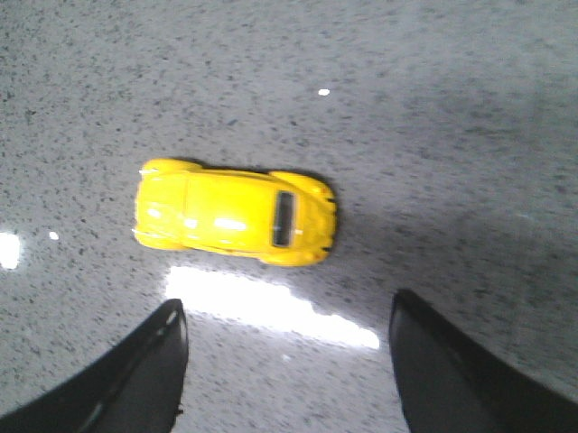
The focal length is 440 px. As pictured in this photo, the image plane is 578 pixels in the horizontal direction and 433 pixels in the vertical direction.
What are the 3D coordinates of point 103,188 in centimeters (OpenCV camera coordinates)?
(-10.7, -1.0, 26.3)

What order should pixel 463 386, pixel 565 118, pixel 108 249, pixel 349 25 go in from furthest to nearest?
pixel 108 249 > pixel 349 25 > pixel 565 118 > pixel 463 386

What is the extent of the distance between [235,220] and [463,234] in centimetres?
11.1

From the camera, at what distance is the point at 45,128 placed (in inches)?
10.77

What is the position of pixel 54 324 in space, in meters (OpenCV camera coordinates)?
(-0.135, 0.069, 0.263)

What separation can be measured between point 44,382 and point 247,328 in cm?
12.7

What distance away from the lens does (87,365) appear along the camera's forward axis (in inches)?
10.09

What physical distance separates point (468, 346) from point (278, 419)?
173 mm

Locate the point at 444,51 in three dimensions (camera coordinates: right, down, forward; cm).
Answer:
(8.1, -7.8, 22.7)

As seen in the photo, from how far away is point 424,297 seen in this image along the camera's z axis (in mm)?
221

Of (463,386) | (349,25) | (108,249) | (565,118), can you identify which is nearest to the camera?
(463,386)

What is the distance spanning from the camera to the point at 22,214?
27.3cm

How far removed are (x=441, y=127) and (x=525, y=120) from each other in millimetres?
38

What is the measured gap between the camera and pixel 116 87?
26.5 centimetres

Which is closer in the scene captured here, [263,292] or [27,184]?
[263,292]

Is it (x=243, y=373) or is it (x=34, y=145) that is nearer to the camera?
(x=243, y=373)

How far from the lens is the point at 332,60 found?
0.785 ft

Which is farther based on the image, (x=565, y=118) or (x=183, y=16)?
(x=183, y=16)

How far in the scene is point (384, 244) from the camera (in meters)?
0.227

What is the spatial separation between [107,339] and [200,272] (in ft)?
0.220

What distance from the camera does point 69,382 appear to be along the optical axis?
7.7cm

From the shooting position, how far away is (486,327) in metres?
0.214

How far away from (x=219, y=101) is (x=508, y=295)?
0.589 feet
